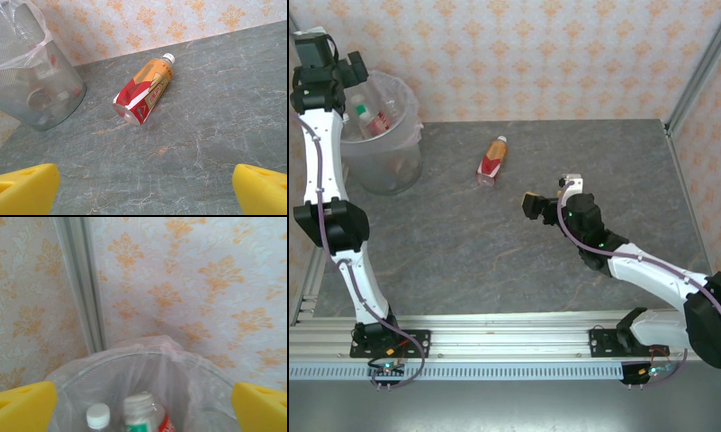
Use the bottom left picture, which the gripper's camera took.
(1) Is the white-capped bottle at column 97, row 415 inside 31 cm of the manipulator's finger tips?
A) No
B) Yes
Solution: B)
